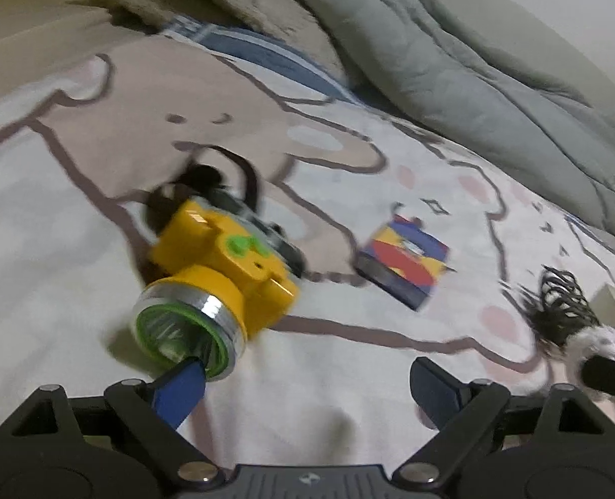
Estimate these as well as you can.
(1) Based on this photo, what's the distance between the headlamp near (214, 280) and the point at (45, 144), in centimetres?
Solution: ~17.7 centimetres
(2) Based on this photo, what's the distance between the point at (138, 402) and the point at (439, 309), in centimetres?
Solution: ~23.5 centimetres
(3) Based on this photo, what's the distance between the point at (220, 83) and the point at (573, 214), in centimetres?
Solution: ~75.5 centimetres
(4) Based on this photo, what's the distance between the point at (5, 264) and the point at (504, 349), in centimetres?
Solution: ~32.9 centimetres
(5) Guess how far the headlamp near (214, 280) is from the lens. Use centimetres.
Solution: ~13.9 centimetres
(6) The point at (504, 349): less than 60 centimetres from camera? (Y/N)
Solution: Y
